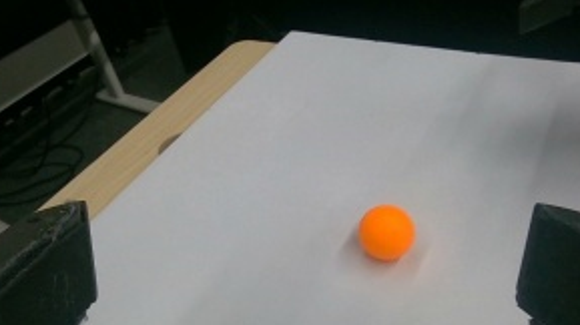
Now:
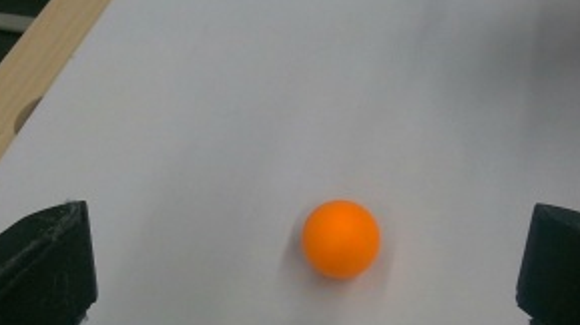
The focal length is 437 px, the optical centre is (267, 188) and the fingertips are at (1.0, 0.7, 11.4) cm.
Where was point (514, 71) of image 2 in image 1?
[530, 145]
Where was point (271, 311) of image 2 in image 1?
[328, 283]
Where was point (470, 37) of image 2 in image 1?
[499, 123]
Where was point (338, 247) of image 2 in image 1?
[383, 237]
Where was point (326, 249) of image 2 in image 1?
[374, 238]
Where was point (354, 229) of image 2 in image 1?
[396, 225]
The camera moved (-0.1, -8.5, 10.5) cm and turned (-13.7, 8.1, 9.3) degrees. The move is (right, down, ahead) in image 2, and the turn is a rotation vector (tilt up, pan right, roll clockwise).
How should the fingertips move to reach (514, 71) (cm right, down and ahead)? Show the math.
In image 1: (530, 145)
Lens distortion: small
Without the rotation = (530, 145) rotated by (13.7, -8.1, -9.3) degrees = (447, 4)
Shift in x = 447 − 514 = -67 px
Pixels from centre = 447 − 267 = 180 px
Depth = (focal length × move right − pixels from centre × move ahead) ÷ shift = (437 × (-0.1) − 180 × 10.5) ÷ (-67) = (-43.7 − 1890) ÷ (-67) = -1933.7 ÷ (-67) = 28.9 cm
Right of the camera ≈ 16.6 cm
Down from the camera ≈ -7.8 cm
From the fingertips = (right, down, depth) − fingertips = (16.6, -7.8, 28.9) − (1.0, 0.7, 11.4) = (15.6, -8.5, 17.5) cm
Is that point where the fingertips would close? no
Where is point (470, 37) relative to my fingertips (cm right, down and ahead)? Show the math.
In image 1: (499, 123)
Lens distortion: small
Without the rotation = (499, 123) rotated by (13.7, -8.1, -9.3) degrees = (417, -15)
Shift in x = 417 − 470 = -53 px
Pixels from centre = 417 − 267 = 150 px
Depth = (focal length × move right − pixels from centre × move ahead) ÷ shift = (437 × (-0.1) − 150 × 10.5) ÷ (-53) = (-43.7 − 1575) ÷ (-53) = -1618.7 ÷ (-53) = 30.5 cm
Right of the camera ≈ 14.4 cm
Down from the camera ≈ -10.7 cm
From the fingertips = (right, down, depth) − fingertips = (14.4, -10.7, 30.5) − (1.0, 0.7, 11.4) = (13.4, -11.4, 19.1) cm
Is that point where the fingertips would close? no
